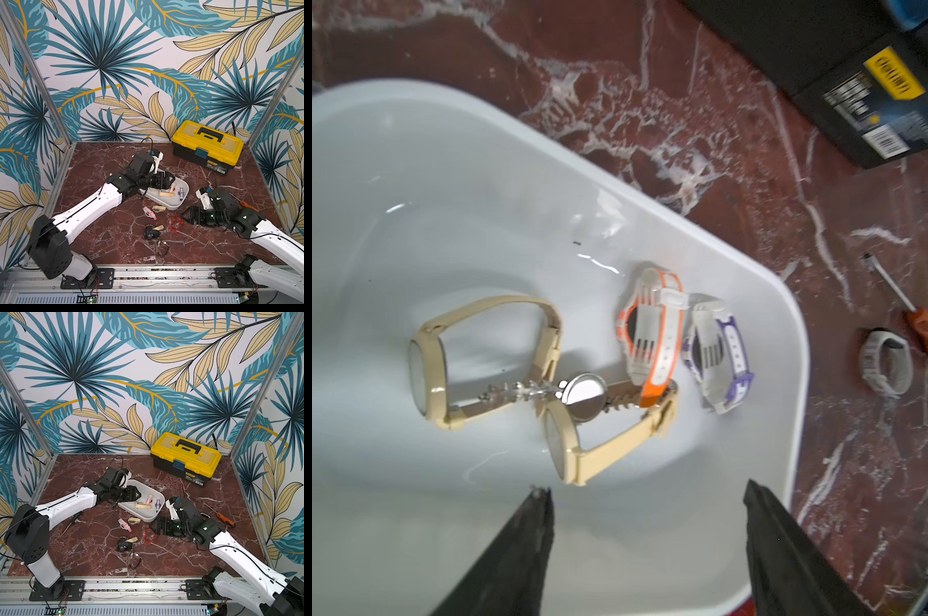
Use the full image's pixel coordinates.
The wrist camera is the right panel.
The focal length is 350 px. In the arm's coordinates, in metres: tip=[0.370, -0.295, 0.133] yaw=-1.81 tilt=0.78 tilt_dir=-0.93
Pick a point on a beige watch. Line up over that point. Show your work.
Beige watch: pixel (567, 449)
Where the gripper would land: (566, 442)
Gap right in the picture: about 0.001 m
Gap up in the picture: about -0.003 m
Picture right, in the arm's axes = (cos(yaw), sin(yaw)) = (cos(-1.81), sin(-1.81)) = (-0.237, -0.972)
Picture up, in the arm's axes = (-sin(yaw), cos(yaw)) = (0.972, -0.237)
Move = gap right * picture right + gap up * picture up = 0.001 * (-0.237, -0.972) + (-0.003) * (0.972, -0.237) = (-0.003, 0.000) m
New position = tip + move = (0.370, -0.295) + (-0.003, 0.000) = (0.367, -0.295) m
Distance to move = sqrt((-0.003)^2 + 0.000^2) = 0.003 m
Lined up before the move (within 0.02 m)? 0.003 < 0.02, so yes
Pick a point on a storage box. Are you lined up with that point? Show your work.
Storage box: pixel (332, 257)
Where the gripper would land: (566, 442)
Gap right in the picture: about -0.088 m
Gap up in the picture: about 0.074 m
Picture right, in the arm's axes = (cos(yaw), sin(yaw)) = (cos(-1.81), sin(-1.81)) = (-0.237, -0.972)
Picture up, in the arm's axes = (-sin(yaw), cos(yaw)) = (0.972, -0.237)
Move = gap right * picture right + gap up * picture up = -0.088 * (-0.237, -0.972) + 0.074 * (0.972, -0.237) = (0.093, 0.068) m
New position = tip + move = (0.370, -0.295) + (0.093, 0.068) = (0.463, -0.227) m
Distance to move = sqrt(0.093^2 + 0.068^2) = 0.115 m
Lined up (within 0.02 m)? 0.115 >= 0.02, so no
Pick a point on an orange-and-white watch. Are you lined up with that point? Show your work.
Orange-and-white watch: pixel (651, 326)
Where the gripper would land: (566, 442)
Gap right in the picture: about 0.051 m
Gap up in the picture: about 0.049 m
Picture right, in the arm's axes = (cos(yaw), sin(yaw)) = (cos(-1.81), sin(-1.81)) = (-0.237, -0.972)
Picture up, in the arm's axes = (-sin(yaw), cos(yaw)) = (0.972, -0.237)
Move = gap right * picture right + gap up * picture up = 0.051 * (-0.237, -0.972) + 0.049 * (0.972, -0.237) = (0.036, -0.061) m
New position = tip + move = (0.370, -0.295) + (0.036, -0.061) = (0.406, -0.356) m
Distance to move = sqrt(0.036^2 + (-0.061)^2) = 0.071 m
Lined up (within 0.02 m)? 0.071 >= 0.02, so no
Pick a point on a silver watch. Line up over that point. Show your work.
Silver watch: pixel (581, 398)
Where the gripper would land: (566, 442)
Gap right in the picture: about 0.016 m
Gap up in the picture: about 0.013 m
Picture right, in the arm's axes = (cos(yaw), sin(yaw)) = (cos(-1.81), sin(-1.81)) = (-0.237, -0.972)
Picture up, in the arm's axes = (-sin(yaw), cos(yaw)) = (0.972, -0.237)
Move = gap right * picture right + gap up * picture up = 0.016 * (-0.237, -0.972) + 0.013 * (0.972, -0.237) = (0.009, -0.019) m
New position = tip + move = (0.370, -0.295) + (0.009, -0.019) = (0.379, -0.314) m
Distance to move = sqrt(0.009^2 + (-0.019)^2) = 0.021 m
Lined up before the move (within 0.02 m)? 0.021 >= 0.02, so no
